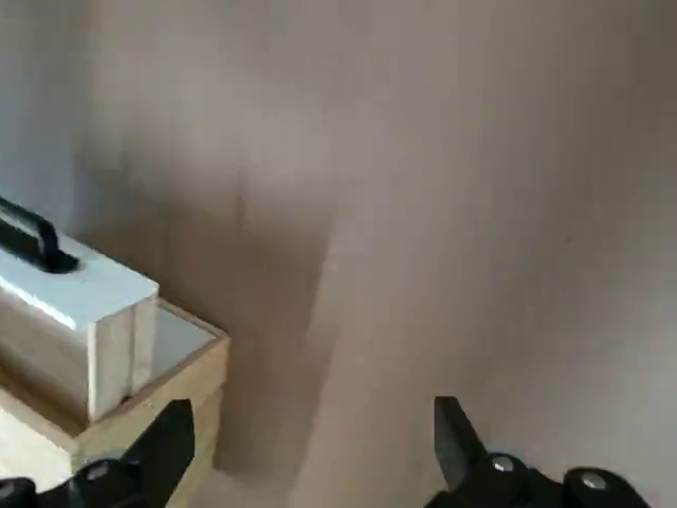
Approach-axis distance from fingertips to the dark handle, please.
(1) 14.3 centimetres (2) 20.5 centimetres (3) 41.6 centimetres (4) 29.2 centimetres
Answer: 2
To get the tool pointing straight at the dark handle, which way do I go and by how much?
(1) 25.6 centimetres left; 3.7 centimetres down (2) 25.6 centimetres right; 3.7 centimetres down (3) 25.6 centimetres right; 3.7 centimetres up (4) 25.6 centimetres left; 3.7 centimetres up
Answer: 4
